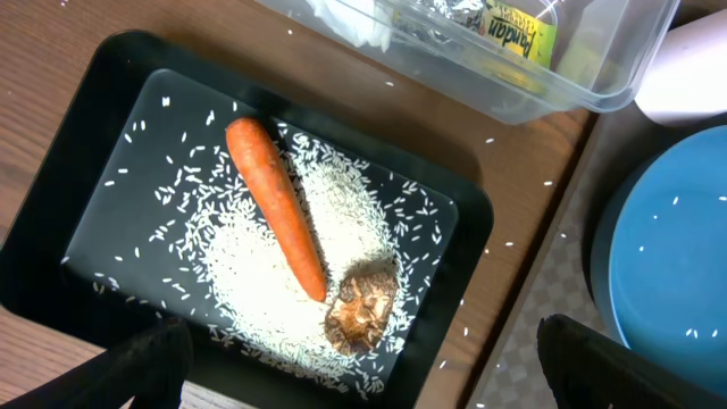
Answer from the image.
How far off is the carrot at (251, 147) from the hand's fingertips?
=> The carrot at (251, 147) is located 177 millimetres from the end effector's fingertips.
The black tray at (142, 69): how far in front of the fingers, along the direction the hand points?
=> Along where the gripper points, the separation between its tips and the black tray at (142, 69) is 198 millimetres.
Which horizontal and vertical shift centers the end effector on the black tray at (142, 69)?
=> In its own frame, the gripper should go toward the black tray at (142, 69) by 155 millimetres left and 45 millimetres up.
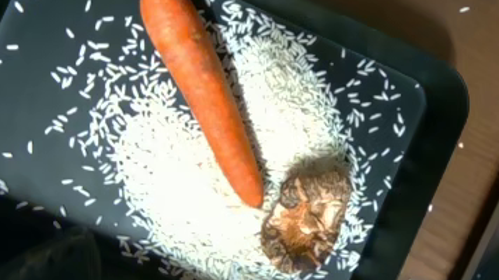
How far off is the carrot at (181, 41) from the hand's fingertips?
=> The carrot at (181, 41) is located 173 millimetres from the end effector's fingertips.
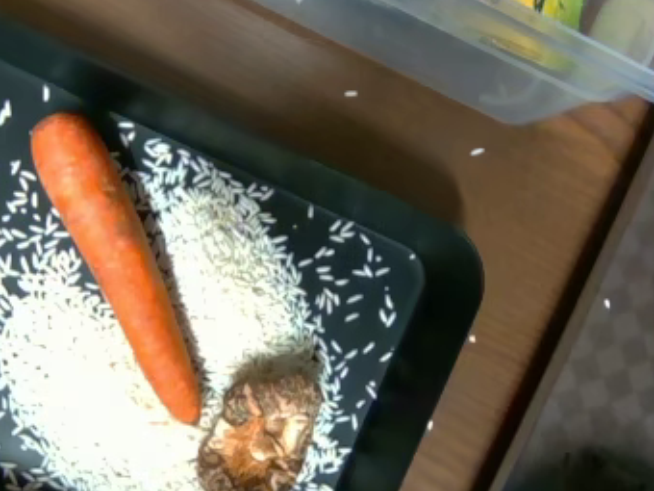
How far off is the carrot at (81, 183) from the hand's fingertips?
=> The carrot at (81, 183) is located 174 millimetres from the end effector's fingertips.
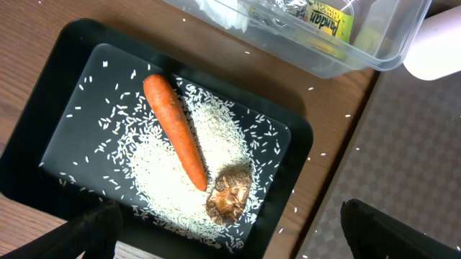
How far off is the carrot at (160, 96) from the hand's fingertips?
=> The carrot at (160, 96) is located 174 millimetres from the end effector's fingertips.
